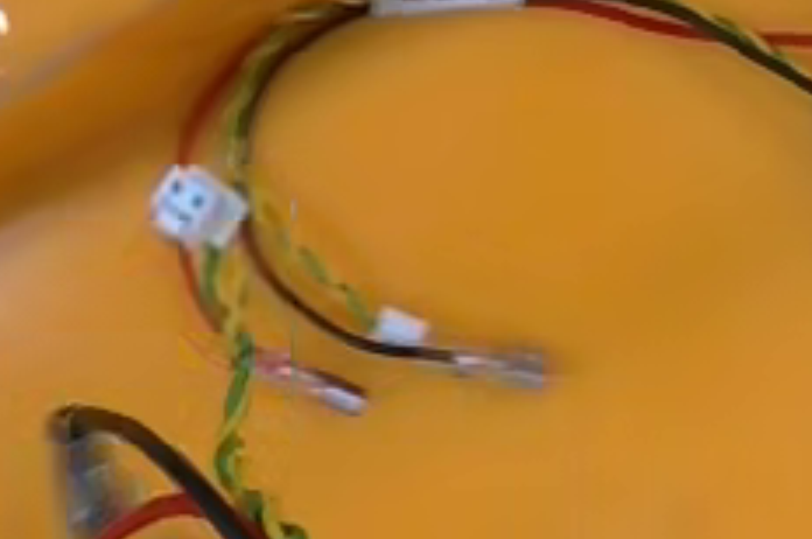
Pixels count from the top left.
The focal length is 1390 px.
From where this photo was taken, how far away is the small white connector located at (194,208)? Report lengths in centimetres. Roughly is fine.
~23 centimetres

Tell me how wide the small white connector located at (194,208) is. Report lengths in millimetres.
~15 millimetres

